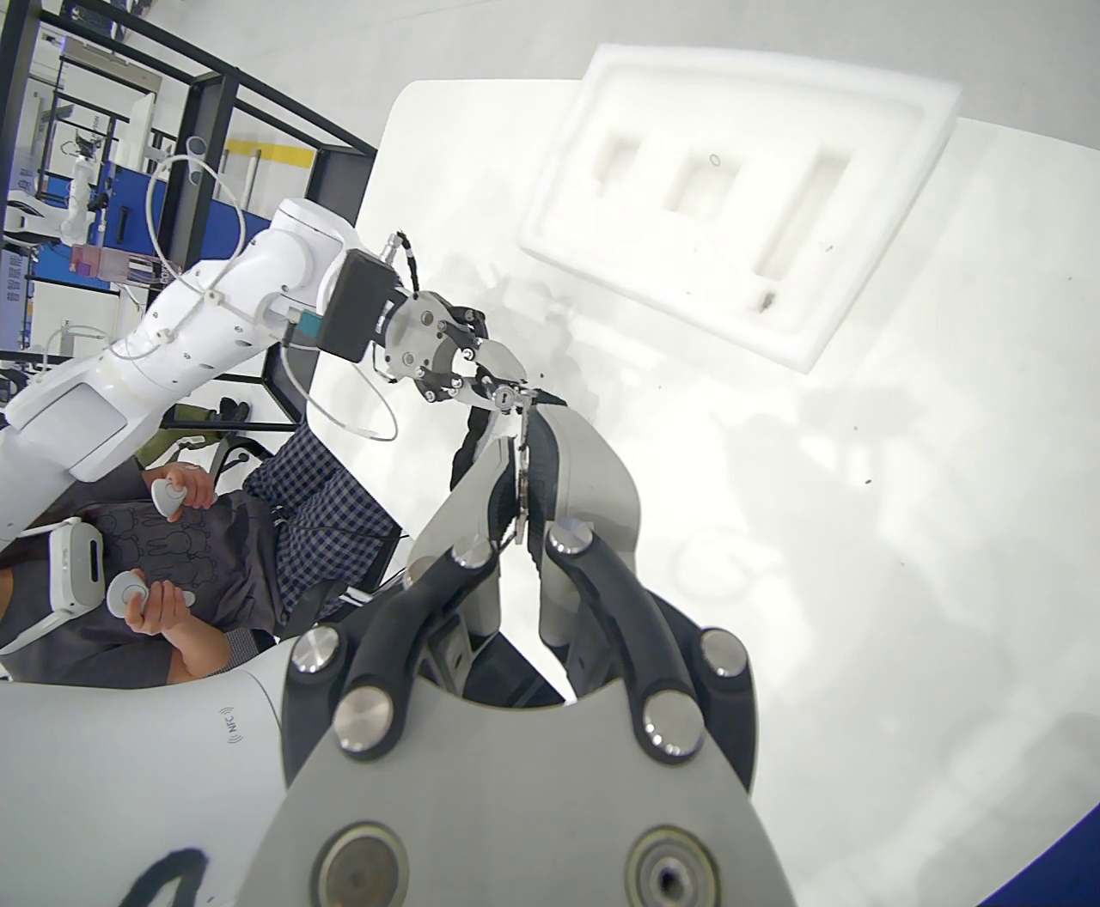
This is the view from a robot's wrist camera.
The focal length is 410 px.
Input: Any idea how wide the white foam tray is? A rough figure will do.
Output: Around 21 centimetres
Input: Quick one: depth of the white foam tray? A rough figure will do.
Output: Around 31 centimetres
